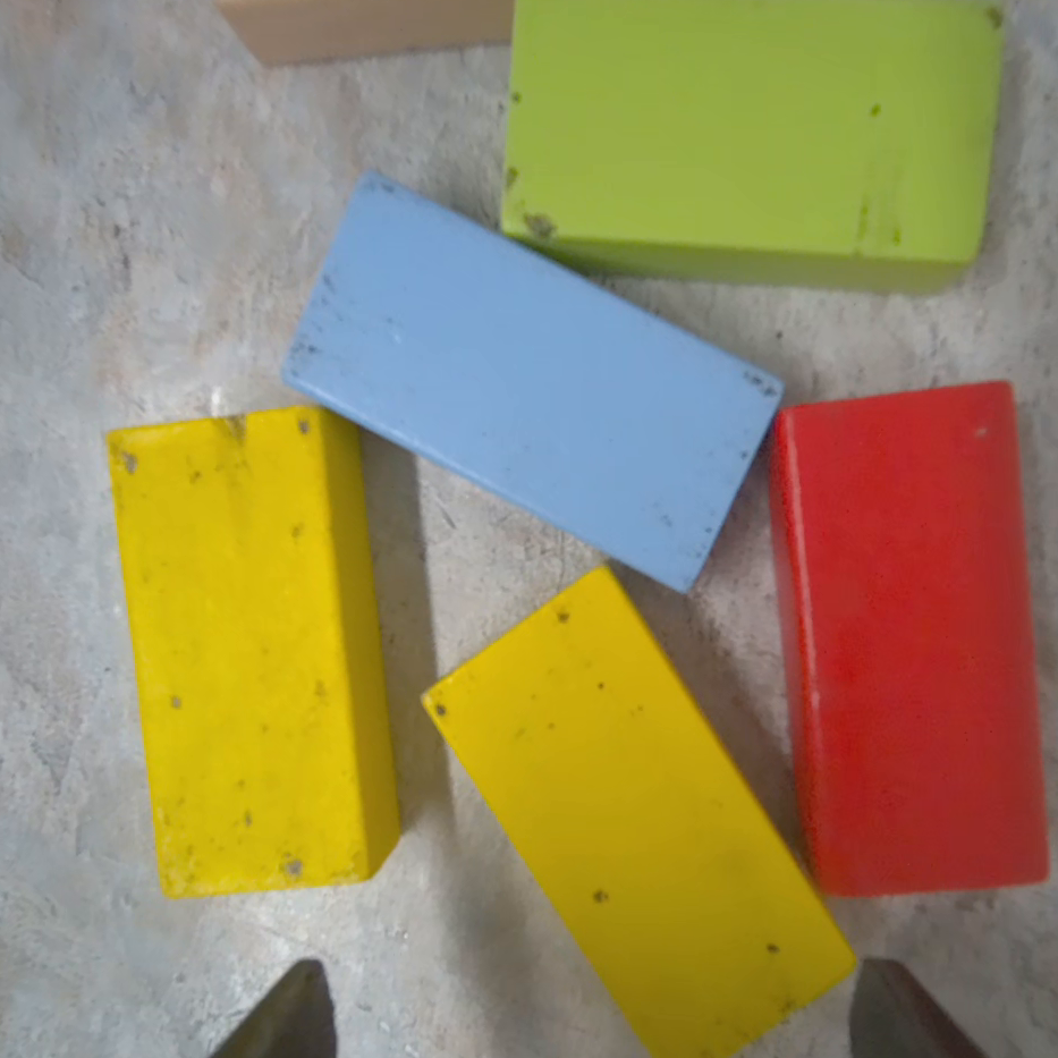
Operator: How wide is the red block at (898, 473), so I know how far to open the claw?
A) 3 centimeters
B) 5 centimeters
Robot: A
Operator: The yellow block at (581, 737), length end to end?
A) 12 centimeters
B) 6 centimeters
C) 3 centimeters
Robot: B
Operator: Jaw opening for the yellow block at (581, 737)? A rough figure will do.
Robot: 3 centimeters.
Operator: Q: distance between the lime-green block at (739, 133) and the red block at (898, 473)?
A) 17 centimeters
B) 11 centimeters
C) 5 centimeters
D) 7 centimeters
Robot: C
